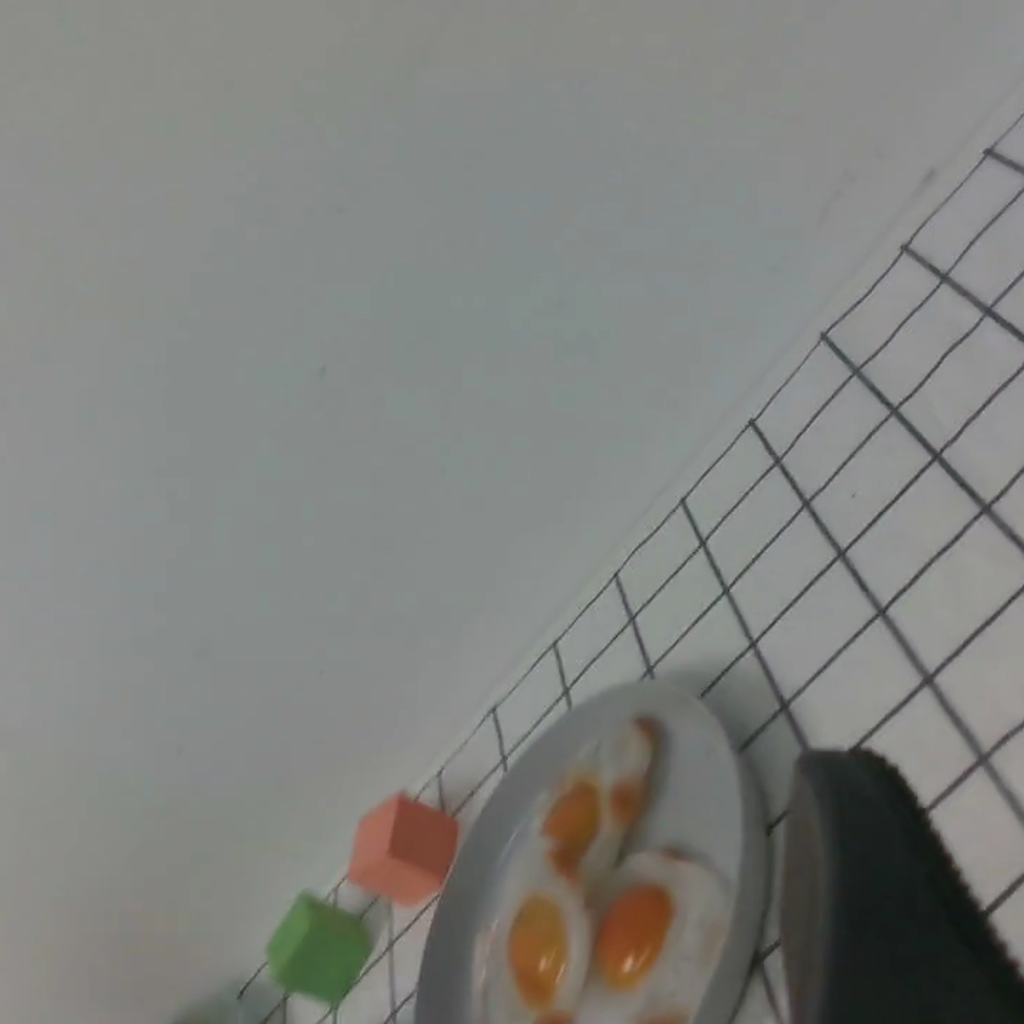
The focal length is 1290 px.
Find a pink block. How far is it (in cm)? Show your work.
Pixel: (404, 844)
Opposite edges: (381, 894), (423, 805)
Apparent size = sqrt((423 - 381)**2 + (894 - 805)**2) = 98 px
Physical size ~ 4.5 cm
Distance = focal length * physical size / apparent size = 1290 * 4.5 / 98 = 59.2 cm
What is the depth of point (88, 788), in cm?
66.7
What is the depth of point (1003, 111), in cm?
52.4
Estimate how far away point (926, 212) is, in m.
0.535
